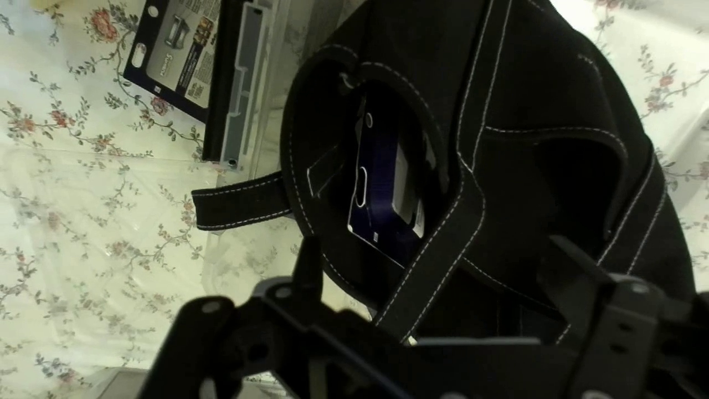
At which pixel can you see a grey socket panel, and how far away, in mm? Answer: I can't spot any grey socket panel.
Find a similar package. Give the pixel, then the depth in mm. Answer: [177, 56], 508 millimetres
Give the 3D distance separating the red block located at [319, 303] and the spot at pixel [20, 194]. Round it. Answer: I don't see any red block in this image.
Find the bag. Give the pixel, then the depth in mm. Answer: [515, 88], 355 millimetres
